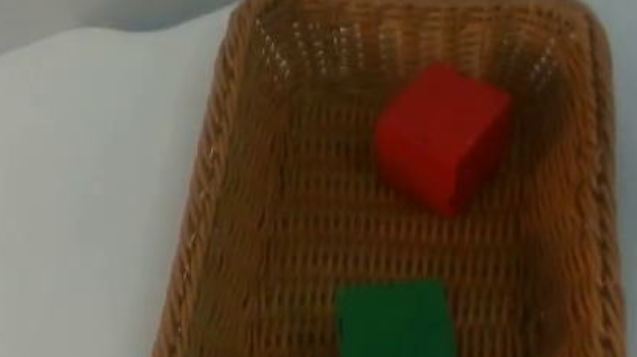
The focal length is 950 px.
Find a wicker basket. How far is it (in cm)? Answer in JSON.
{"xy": [291, 219], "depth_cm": 50.0}
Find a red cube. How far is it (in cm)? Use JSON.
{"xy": [443, 134], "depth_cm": 46.0}
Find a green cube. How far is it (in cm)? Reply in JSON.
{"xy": [395, 325], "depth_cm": 40.6}
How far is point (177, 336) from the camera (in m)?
0.408
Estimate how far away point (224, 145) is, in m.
0.461
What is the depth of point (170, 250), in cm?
50.8
